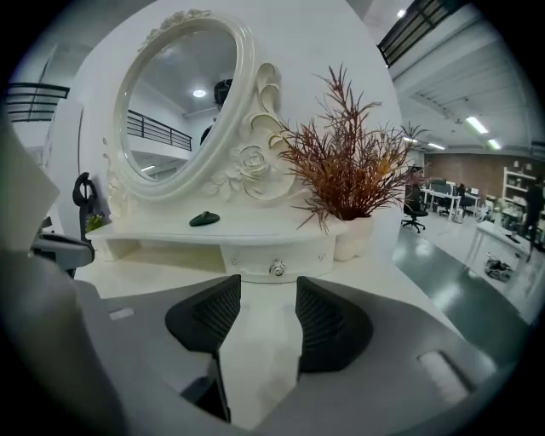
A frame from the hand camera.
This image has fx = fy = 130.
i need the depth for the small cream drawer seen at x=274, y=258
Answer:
roughly 0.17 metres
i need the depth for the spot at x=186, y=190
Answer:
roughly 0.26 metres
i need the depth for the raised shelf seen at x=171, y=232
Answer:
roughly 0.18 metres
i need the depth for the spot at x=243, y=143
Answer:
roughly 0.24 metres
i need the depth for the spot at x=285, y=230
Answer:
roughly 0.16 metres
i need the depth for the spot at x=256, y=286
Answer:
roughly 0.18 metres
